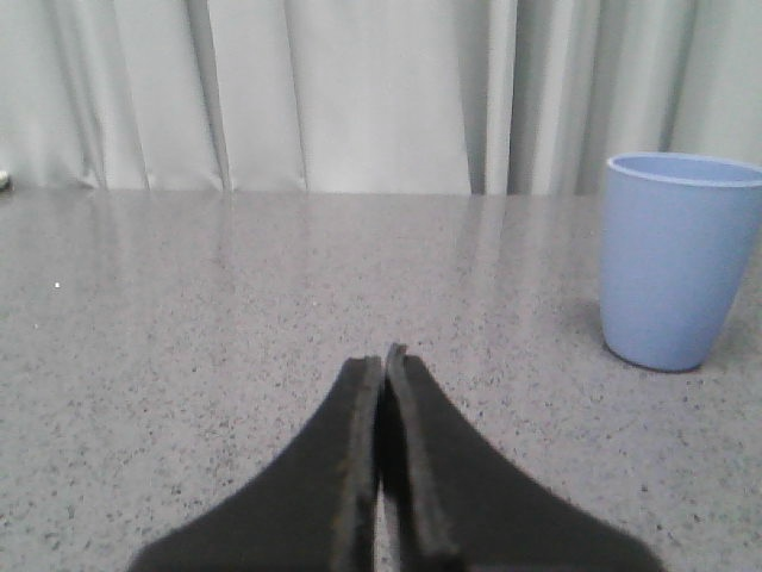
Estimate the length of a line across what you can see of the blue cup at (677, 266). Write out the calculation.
Real size ~ 12.1 cm
Endpoints: (667, 369), (688, 156)
Size in the image = sqrt((688 - 667)**2 + (369 - 156)**2) = 214 px
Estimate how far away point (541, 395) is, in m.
0.296
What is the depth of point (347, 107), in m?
0.664
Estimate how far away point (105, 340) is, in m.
0.342
